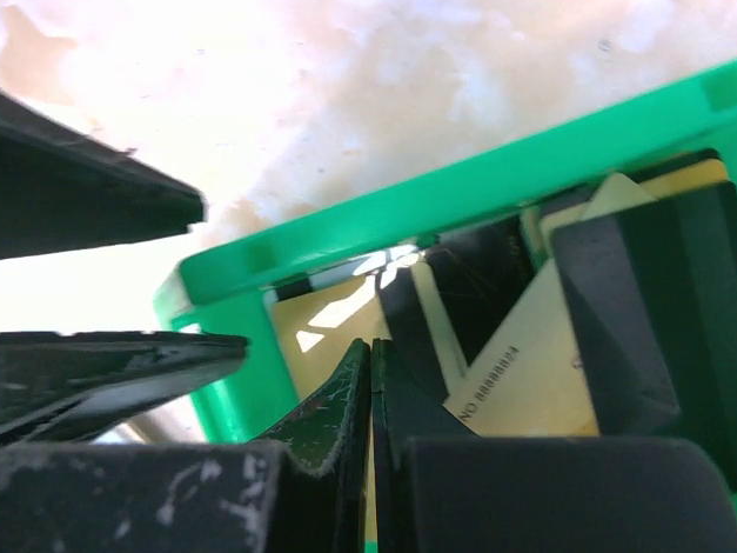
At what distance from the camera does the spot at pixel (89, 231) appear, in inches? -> 4.4 in.
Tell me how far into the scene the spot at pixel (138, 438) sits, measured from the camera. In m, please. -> 0.197 m.
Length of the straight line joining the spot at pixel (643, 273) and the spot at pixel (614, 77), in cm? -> 6.8 cm.
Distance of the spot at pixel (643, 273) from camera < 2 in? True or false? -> False.
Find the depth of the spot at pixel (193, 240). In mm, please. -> 187 mm.
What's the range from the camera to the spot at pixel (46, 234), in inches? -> 4.2 in.
